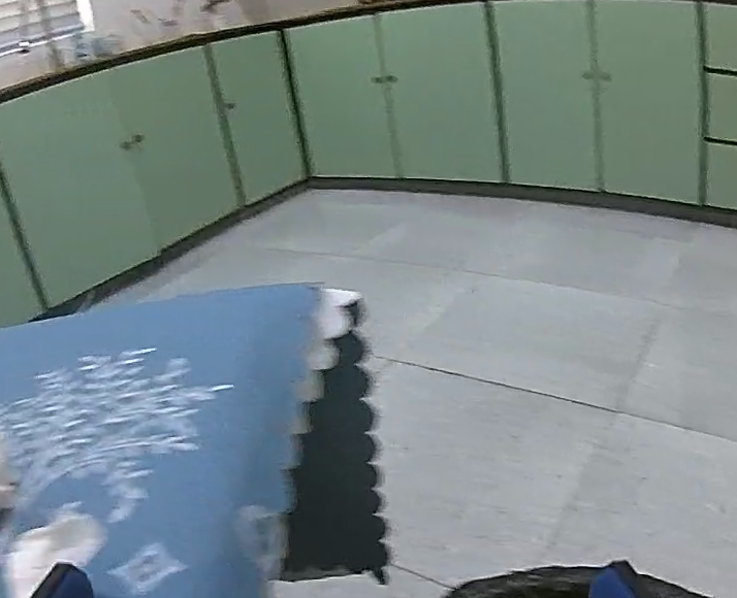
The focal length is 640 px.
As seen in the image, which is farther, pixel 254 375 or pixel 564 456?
pixel 564 456

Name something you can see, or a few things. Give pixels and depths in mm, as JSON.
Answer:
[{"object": "floor", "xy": [701, 396], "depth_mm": 1086}]

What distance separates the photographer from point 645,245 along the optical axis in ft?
5.814

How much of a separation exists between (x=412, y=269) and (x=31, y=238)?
3.820 ft

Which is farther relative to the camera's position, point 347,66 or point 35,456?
point 347,66

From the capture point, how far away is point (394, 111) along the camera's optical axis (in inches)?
95.19

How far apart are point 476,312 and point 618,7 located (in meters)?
1.146

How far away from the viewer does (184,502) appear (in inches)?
10.99

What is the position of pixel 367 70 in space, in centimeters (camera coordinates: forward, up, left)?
(239.3, 90.9, -0.4)

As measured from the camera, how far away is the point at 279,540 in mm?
297

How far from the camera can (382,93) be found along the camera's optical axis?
2.409 m

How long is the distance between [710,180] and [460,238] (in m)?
0.861

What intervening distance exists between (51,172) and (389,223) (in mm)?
1145

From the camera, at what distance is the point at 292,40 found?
2.521 metres

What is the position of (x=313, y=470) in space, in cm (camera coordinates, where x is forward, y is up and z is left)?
(58.7, -16.4, 5.3)

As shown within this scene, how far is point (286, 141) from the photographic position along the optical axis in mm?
2650

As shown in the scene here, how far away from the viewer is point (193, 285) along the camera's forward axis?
6.469 feet

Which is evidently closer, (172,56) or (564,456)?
(564,456)
